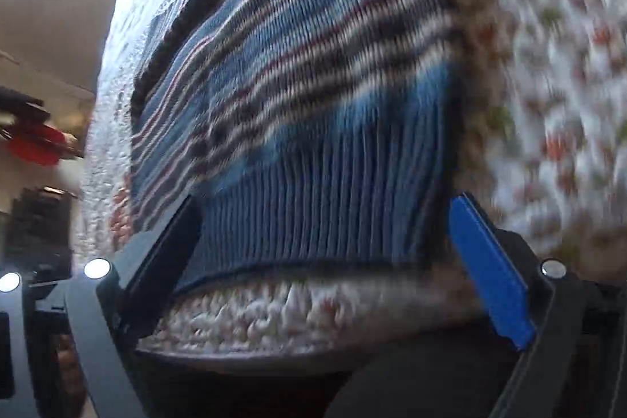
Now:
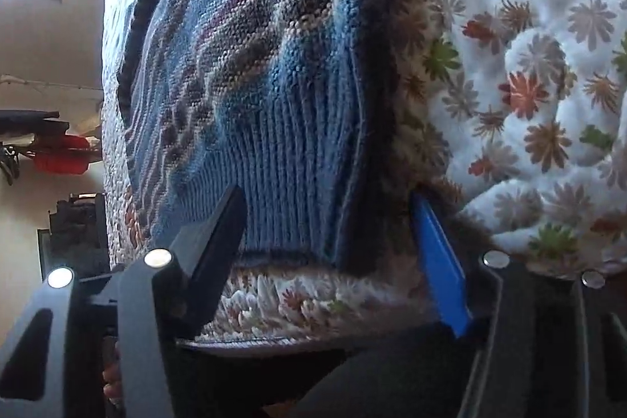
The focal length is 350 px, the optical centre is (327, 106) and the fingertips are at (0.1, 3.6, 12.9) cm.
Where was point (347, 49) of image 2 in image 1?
[434, 106]
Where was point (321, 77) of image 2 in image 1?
[398, 122]
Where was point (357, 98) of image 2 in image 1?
[437, 143]
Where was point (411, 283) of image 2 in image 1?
[451, 287]
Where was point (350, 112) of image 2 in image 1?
[428, 153]
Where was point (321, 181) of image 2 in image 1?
[390, 205]
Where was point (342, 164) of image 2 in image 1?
[419, 193]
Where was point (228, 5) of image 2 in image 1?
[305, 44]
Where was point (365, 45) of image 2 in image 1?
[449, 104]
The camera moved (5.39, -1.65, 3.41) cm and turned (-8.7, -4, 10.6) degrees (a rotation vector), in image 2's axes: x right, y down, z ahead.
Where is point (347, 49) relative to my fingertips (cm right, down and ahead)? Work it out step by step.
Same point in image 1: (434, 106)
Lens distortion: small
With the camera's turn undone = (434, 106) rotated by (8.7, 4, -10.6) degrees = (456, 29)
Disparity in x = 456 - 347 = 109 px
Pixels from centre = 456 - 327 = 129 px
Depth = (focal length × move right - pixels from centre × move ahead) / disparity = (350 × 5.39 - 129 × 3.41) / 109 = (1886.5 - 439.89) / 109 = 1446.61 / 109 = 13.3 cm
Right of the camera = (x - centre x) × depth / focal length = (347 - 327) × 13.3 / 350 = 0.8 cm
Down from the camera = (y - centre y) × depth / focal length = (49 - 106) × 13.3 / 350 = -2.2 cm
Offset = (right, down, depth) - fingertips = (0.8, -2.2, 13.3) - (0.1, 3.6, 12.9) = (0.7, -5.8, 0.4) cm
Would closing now pinch that exact spot? no
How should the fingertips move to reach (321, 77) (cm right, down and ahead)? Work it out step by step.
Same point in image 1: (398, 122)
Lens distortion: small
With the camera's turn undone = (398, 122) rotated by (8.7, 4, -10.6) degrees = (421, 53)
Disparity in x = 421 - 321 = 100 px
Pixels from centre = 421 - 327 = 94 px
Depth = (focal length × move right - pixels from centre × move ahead) / disparity = (350 × 5.39 - 94 × 3.41) / 100 = (1886.5 - 320.54) / 100 = 1565.96 / 100 = 15.7 cm
Right of the camera = (x - centre x) × depth / focal length = (321 - 327) × 15.7 / 350 = -0.3 cm
Down from the camera = (y - centre y) × depth / focal length = (77 - 106) × 15.7 / 350 = -1.3 cm
Offset = (right, down, depth) - fingertips = (-0.3, -1.3, 15.7) - (0.1, 3.6, 12.9) = (-0.4, -4.9, 2.8) cm
Would closing now pinch that exact spot? no
